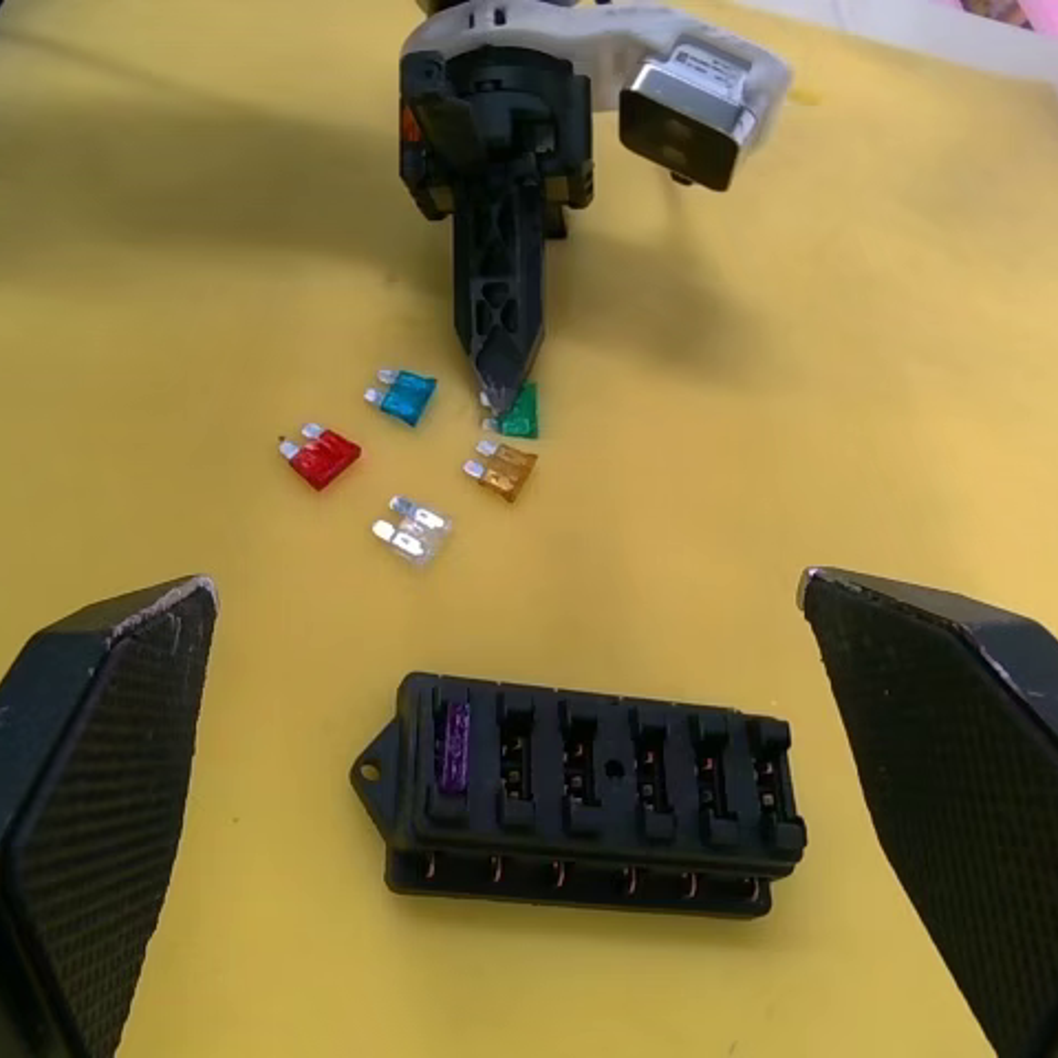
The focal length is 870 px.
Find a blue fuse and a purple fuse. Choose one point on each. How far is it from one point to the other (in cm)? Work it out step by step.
Blue fuse: at (406, 391), depth ≈ 26.5 cm
Purple fuse: at (457, 717), depth ≈ 19.2 cm
Difference in the image plane ≈ 8.5 cm
Depth difference = 26.5 − 19.2 = 7.3 cm
Distance = √(difference in the image plane² + depth difference²) = √(8.5² + 7.3²) = 11.2 cm
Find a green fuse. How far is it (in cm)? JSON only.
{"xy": [519, 419], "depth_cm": 27.0}
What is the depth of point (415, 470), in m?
0.26
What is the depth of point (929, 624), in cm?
7.9
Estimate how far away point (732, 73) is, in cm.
26.2
